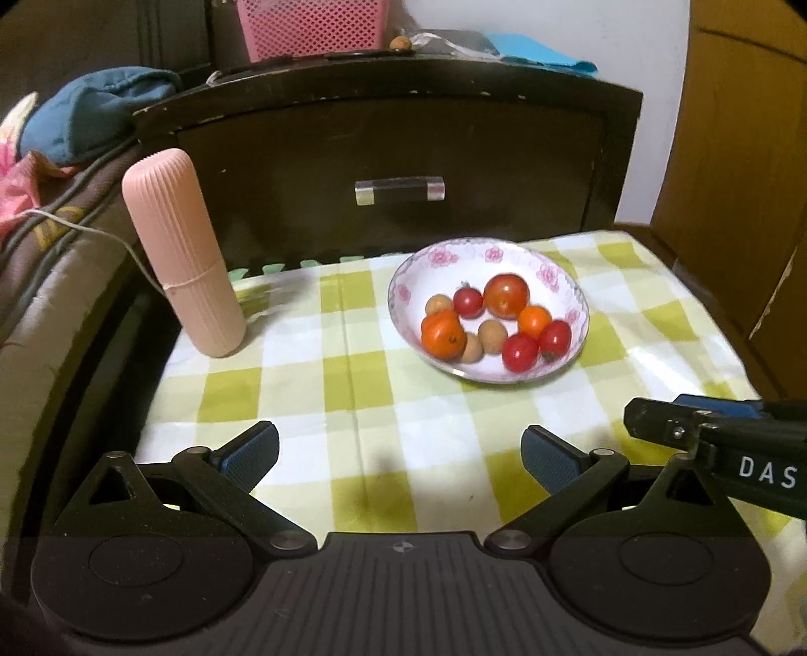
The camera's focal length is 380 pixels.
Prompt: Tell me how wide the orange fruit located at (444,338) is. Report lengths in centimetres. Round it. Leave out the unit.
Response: 3

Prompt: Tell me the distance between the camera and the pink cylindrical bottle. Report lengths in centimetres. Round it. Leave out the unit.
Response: 21

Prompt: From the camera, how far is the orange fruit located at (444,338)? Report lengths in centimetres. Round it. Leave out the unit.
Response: 28

